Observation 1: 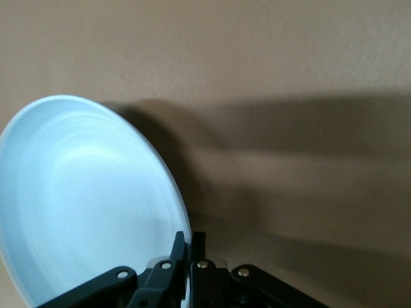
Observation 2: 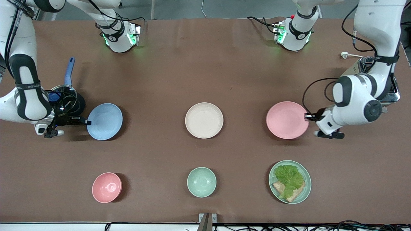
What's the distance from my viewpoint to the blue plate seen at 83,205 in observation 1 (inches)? 8.7 inches.
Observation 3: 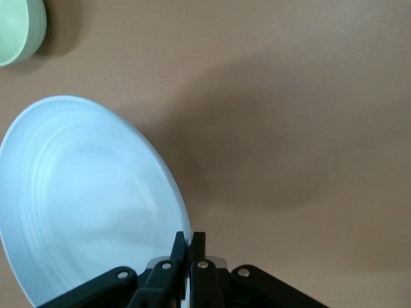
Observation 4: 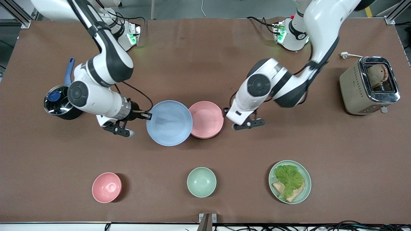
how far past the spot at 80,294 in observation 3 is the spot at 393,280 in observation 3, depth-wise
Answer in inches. 9.1 inches.
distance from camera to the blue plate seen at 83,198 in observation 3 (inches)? 8.4 inches.
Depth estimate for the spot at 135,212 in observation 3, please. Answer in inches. 7.7 inches.
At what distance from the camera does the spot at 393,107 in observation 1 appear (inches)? 4.4 inches.
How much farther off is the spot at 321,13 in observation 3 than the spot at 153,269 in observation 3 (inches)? 5.7 inches.
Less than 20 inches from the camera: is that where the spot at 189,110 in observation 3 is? Yes.
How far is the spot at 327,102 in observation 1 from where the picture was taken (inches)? 4.9 inches.
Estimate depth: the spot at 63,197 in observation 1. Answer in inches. 9.0 inches.
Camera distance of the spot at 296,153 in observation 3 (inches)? 12.2 inches.
